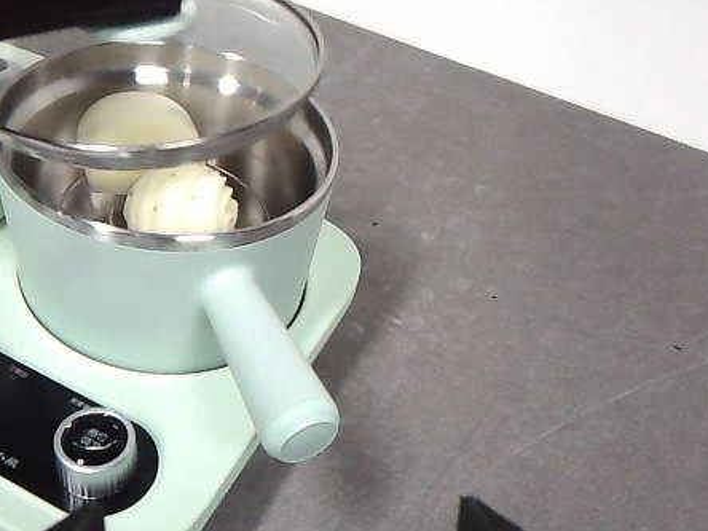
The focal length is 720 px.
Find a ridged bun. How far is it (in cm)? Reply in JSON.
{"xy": [180, 203], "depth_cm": 33.1}
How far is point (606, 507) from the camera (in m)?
0.399
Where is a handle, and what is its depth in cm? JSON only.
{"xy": [265, 372], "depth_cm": 27.1}
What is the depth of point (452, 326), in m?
0.478
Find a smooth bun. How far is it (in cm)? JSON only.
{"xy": [137, 123], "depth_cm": 35.5}
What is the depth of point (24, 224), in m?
0.307
